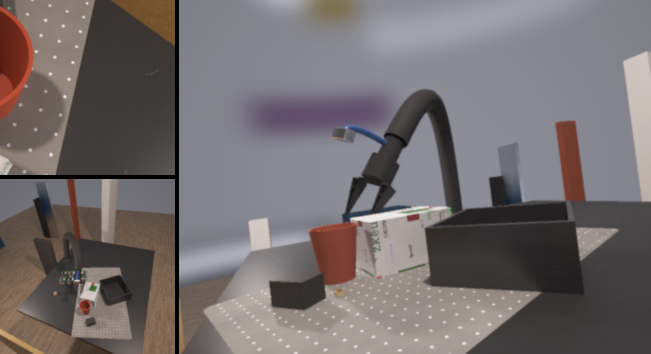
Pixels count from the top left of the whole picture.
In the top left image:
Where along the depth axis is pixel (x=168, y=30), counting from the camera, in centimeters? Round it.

57 centimeters

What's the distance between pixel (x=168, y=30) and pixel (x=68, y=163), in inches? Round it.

17 inches

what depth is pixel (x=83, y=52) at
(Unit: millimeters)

289 millimeters

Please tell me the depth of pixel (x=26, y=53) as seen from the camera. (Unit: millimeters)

181 millimeters

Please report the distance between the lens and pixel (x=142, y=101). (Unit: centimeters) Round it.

29 centimeters

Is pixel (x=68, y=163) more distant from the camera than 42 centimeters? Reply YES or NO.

NO

